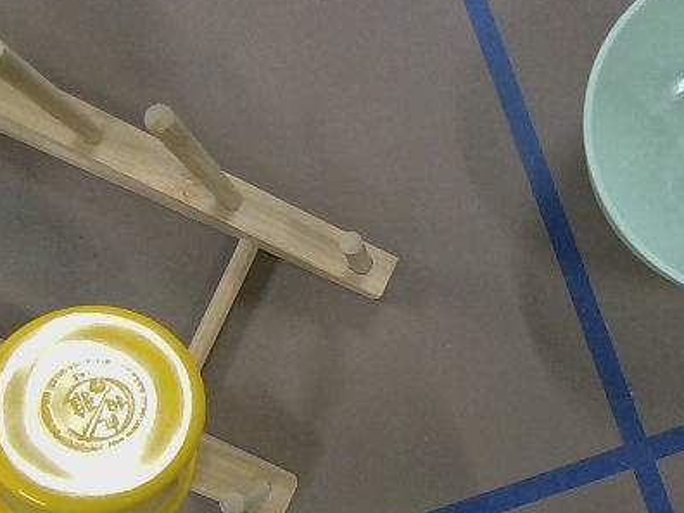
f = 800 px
### Tell me how far into the scene point 453,253 sits, measured from the camera. [cm]
Around 34.7cm.

### If I'm looking through this camera, how far away is point 18,353 (cm)?
It's about 25.1cm away.

### Can you tell if point 310,477 is more than 10cm away from the camera? Write 1 for yes and 0 for no.
1

### Please tell me the depth of point 263,487 as seen from the camera. [cm]
About 31.8cm from the camera.

### Which is the closer of the two, point 45,410 or point 449,405?
Pretty sure it's point 45,410.

### the depth at point 139,206 (cm)?
It's roughly 36.5cm from the lens.

### Straight-line distance, point 18,353 to point 453,253 (cm)?
Looks like 17.8cm.

### In the actual world, point 310,477 is how far from point 263,487 (cm)?
It comes to 2.7cm.

